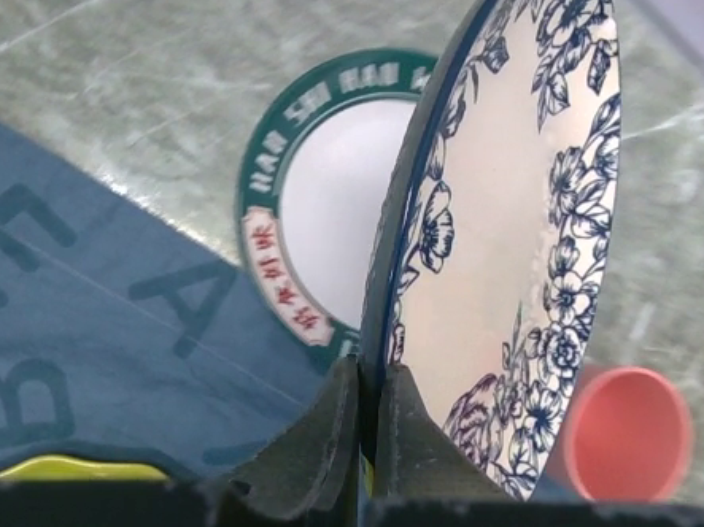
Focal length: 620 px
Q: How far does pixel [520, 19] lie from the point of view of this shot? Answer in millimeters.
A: 193
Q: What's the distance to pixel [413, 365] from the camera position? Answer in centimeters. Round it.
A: 19
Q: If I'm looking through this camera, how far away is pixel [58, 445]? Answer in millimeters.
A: 336
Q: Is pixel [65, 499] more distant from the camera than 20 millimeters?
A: yes
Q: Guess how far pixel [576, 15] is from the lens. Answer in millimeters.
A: 210
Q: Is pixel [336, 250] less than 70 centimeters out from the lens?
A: yes
